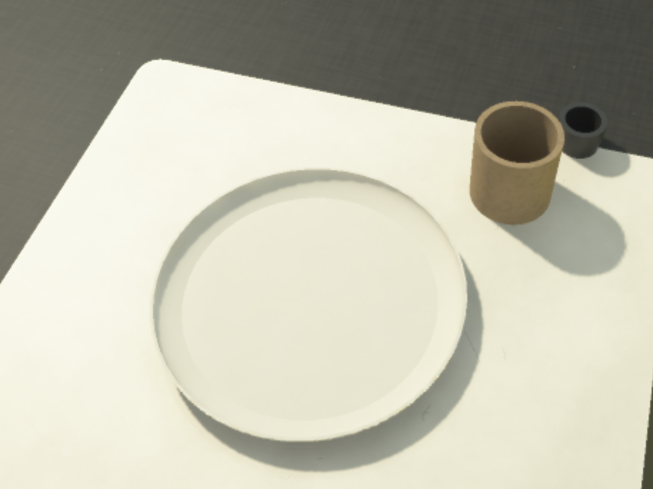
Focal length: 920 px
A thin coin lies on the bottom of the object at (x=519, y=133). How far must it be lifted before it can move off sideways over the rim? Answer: 6.3 centimeters.
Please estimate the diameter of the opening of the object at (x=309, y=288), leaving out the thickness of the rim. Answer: 20.5 centimeters.
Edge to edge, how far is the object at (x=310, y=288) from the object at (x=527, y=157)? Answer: 3.6 centimeters.
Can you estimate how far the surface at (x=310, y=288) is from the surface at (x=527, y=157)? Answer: 19.0 centimeters.
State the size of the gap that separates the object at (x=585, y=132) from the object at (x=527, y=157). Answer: 2.6 centimeters.
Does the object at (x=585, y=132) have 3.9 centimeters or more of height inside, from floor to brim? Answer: No.
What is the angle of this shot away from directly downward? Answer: 35°.
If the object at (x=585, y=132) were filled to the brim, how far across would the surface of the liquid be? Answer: 2.7 centimeters.
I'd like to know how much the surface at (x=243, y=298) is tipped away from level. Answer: 0°.
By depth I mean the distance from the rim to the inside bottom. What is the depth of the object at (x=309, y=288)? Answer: 1.3 centimeters.
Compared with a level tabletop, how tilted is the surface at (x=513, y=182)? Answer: 90°.
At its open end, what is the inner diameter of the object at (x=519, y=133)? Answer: 5.3 centimeters.
